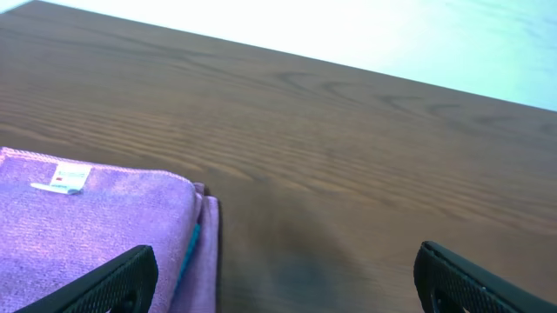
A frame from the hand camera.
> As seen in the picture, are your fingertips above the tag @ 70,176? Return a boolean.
False
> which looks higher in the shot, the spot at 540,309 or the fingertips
The fingertips
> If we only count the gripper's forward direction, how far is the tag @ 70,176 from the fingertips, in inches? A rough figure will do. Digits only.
4
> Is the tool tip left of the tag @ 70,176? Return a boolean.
False
